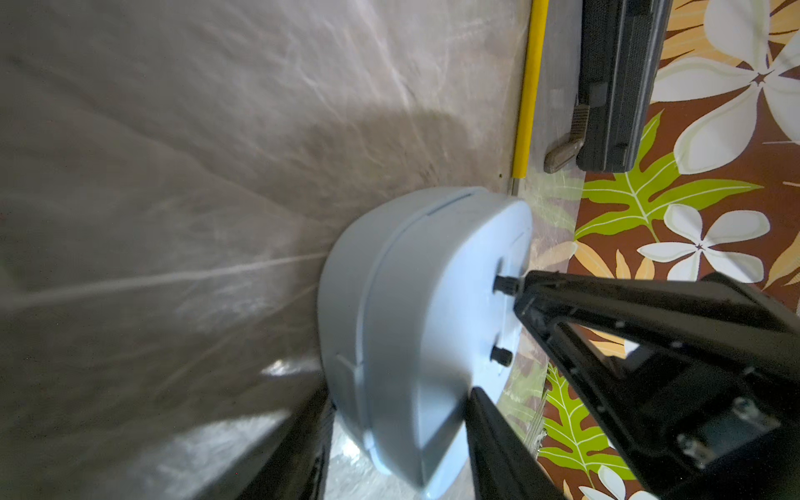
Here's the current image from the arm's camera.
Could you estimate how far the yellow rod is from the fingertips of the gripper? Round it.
The distance separating the yellow rod from the fingertips is 17 centimeters.
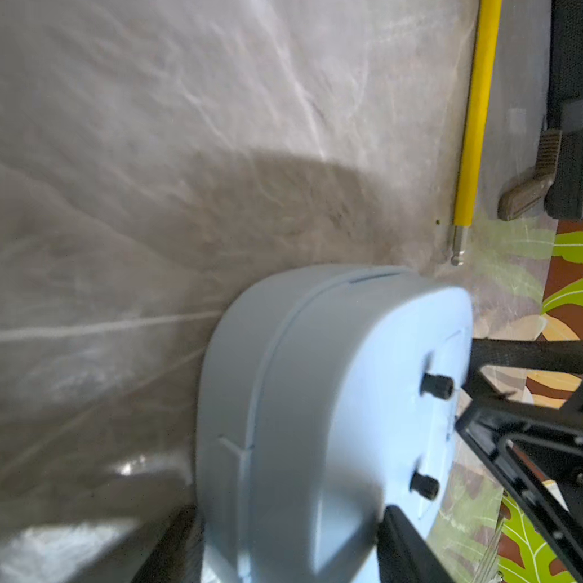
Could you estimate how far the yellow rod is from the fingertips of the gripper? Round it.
The distance separating the yellow rod from the fingertips is 22 centimeters.
